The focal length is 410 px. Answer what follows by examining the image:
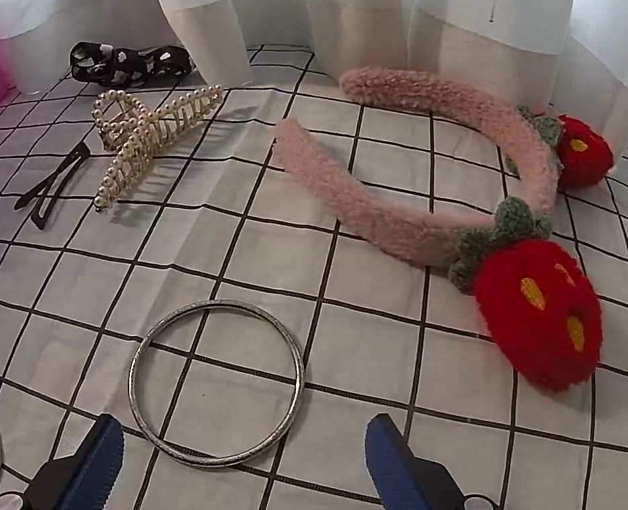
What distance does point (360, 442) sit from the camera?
0.147 m

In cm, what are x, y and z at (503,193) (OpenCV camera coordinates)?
(11.5, -4.0, 22.9)

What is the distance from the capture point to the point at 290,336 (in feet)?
0.558

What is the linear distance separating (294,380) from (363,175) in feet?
0.404

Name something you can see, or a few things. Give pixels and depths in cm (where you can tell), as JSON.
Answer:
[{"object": "black patterned scrunchie", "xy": [127, 60], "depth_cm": 28.0}, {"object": "black hair clip", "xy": [55, 188], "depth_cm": 22.9}, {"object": "larger silver bangle", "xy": [215, 383]}]

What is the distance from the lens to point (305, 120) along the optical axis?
10.21 inches

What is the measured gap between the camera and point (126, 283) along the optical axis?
18.5 cm

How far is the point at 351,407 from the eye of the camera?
15.5cm

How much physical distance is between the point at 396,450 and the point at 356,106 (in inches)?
9.15

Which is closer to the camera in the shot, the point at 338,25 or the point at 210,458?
the point at 210,458

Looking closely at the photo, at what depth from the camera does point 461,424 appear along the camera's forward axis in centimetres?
15.1

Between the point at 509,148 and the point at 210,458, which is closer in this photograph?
the point at 210,458

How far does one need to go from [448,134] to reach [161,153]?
184mm

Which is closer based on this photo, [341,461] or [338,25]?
[341,461]

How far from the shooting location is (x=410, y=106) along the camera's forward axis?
26.6 cm

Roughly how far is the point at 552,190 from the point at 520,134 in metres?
0.050

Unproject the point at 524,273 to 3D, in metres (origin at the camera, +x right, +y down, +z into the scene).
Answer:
(0.088, 0.004, 0.157)

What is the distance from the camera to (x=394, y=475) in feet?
0.290
